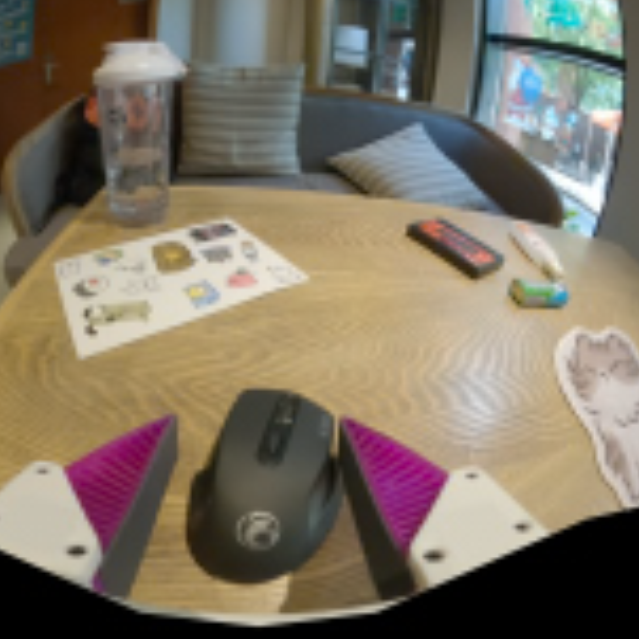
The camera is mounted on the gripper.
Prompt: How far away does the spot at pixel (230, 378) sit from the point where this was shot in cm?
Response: 25.0

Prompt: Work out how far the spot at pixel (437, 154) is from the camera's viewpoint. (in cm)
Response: 128.3

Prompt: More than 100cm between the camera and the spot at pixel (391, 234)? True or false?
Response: false

